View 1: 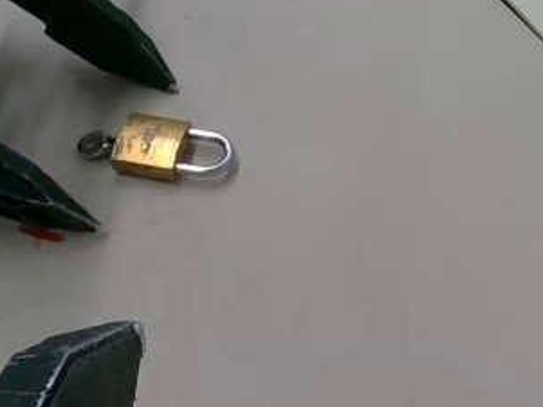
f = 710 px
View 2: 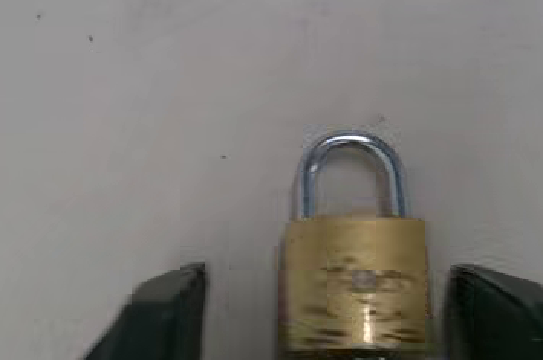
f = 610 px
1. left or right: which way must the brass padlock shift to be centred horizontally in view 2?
left
